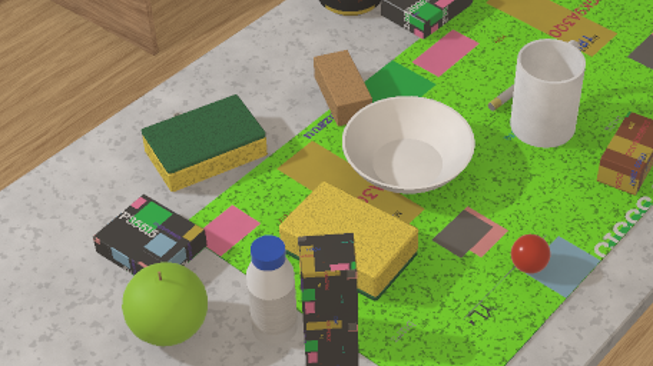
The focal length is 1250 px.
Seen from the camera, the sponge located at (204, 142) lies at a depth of 1.3 meters.
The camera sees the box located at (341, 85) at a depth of 1.4 meters.
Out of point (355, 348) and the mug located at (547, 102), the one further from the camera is the mug located at (547, 102).
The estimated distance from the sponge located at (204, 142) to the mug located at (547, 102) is 0.4 meters.
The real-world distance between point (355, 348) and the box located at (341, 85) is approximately 0.4 meters.
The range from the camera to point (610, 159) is 1.3 meters.
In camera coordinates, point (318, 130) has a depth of 1.3 meters.
